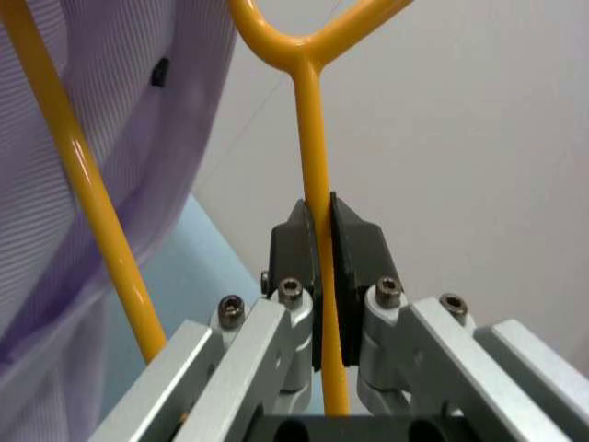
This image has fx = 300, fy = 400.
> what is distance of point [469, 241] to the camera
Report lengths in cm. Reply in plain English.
Along the camera's viewing axis, point [469, 241] is 57.9 cm out.
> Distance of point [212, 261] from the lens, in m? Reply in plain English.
Along the camera's viewing axis, point [212, 261] is 0.565 m out.
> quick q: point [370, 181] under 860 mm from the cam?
Yes
